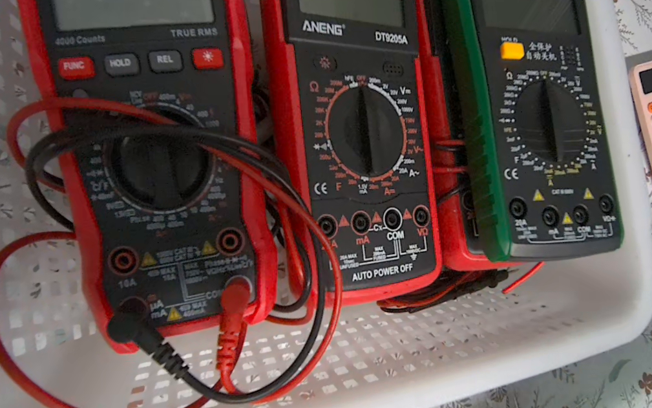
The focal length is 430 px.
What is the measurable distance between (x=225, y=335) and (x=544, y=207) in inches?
6.46

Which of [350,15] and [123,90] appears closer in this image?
[123,90]

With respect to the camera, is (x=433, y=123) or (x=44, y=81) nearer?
(x=44, y=81)

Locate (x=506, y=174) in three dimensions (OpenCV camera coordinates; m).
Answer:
(0.093, -0.014, 0.215)

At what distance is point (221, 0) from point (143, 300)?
0.385 feet

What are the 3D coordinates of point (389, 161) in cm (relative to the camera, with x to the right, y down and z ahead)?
(3.4, -2.1, 23.0)

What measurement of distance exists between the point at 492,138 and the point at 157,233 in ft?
0.535

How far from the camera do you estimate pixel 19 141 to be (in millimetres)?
195

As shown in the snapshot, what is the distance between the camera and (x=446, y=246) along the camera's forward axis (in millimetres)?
253

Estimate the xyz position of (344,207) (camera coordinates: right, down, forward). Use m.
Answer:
(0.010, 0.002, 0.218)

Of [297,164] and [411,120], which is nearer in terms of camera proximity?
[297,164]

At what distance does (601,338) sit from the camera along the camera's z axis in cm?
23.0

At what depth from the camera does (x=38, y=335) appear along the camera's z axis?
0.199m

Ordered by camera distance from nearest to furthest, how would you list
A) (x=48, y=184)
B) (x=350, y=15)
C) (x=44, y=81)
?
(x=44, y=81), (x=48, y=184), (x=350, y=15)

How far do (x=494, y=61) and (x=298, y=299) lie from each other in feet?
0.511

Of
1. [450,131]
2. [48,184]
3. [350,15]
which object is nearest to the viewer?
[48,184]

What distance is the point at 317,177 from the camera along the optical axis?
215 mm

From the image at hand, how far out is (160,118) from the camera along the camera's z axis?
174 millimetres

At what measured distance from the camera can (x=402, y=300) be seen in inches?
10.81

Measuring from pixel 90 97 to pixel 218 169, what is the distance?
5.2 cm

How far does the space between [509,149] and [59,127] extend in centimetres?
19.9

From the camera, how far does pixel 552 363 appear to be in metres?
0.215

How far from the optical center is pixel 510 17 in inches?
9.39
